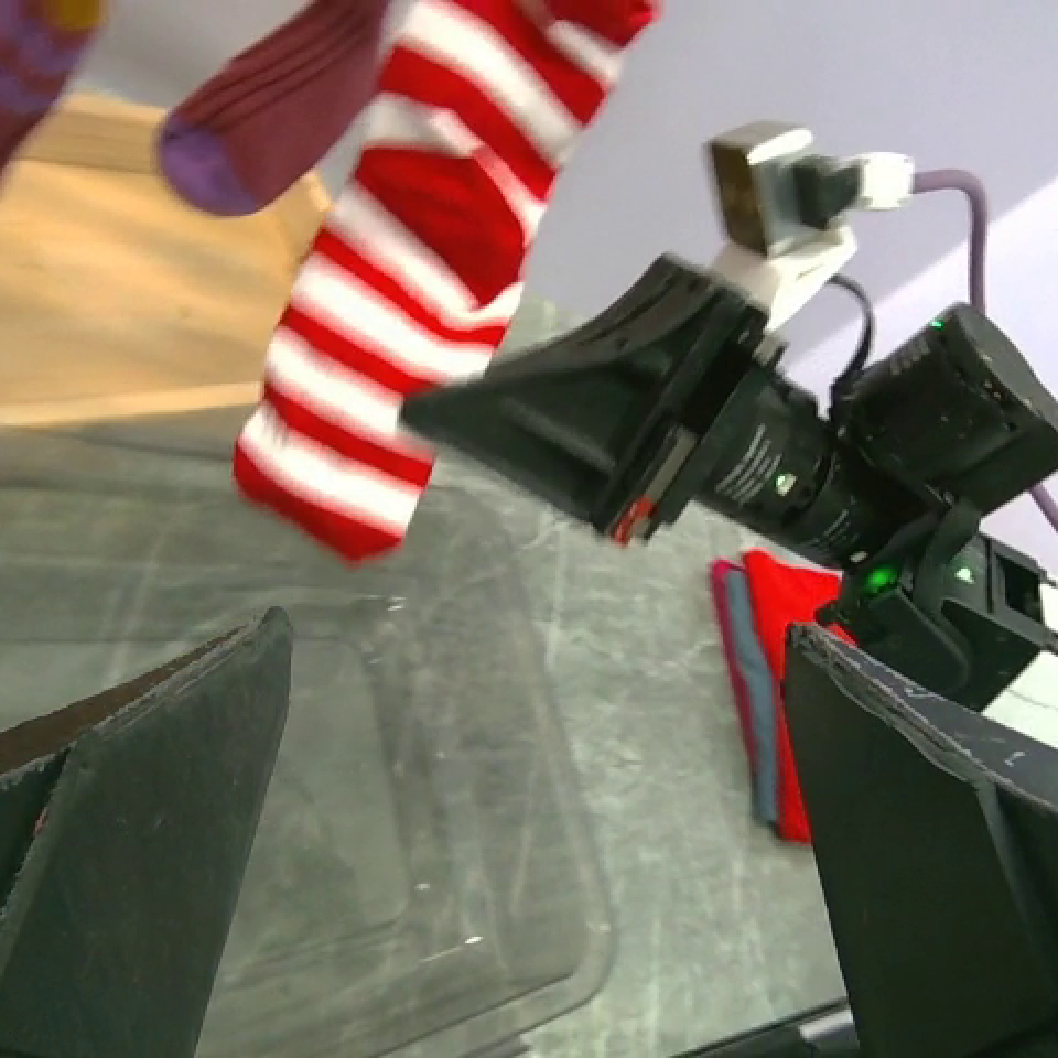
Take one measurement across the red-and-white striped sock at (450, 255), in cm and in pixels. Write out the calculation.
Physical size ≈ 7.0 cm
Edge pixels: (336, 202), (518, 287)
Size in the image = √((518 − 336)² + (287 − 202)²) = 201 px
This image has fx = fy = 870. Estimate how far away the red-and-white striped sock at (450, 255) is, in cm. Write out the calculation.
Depth = focal length × physical size ÷ size in the image = 870 × 7.0 ÷ 201 = 30.3 cm
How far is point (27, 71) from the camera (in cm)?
22.8
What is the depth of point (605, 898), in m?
0.60
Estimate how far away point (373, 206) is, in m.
0.30
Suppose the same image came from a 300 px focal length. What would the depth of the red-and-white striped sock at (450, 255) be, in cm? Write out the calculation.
Depth = focal length × physical size ÷ size in the image = 300 × 7.0 ÷ 201 = 10.4 cm
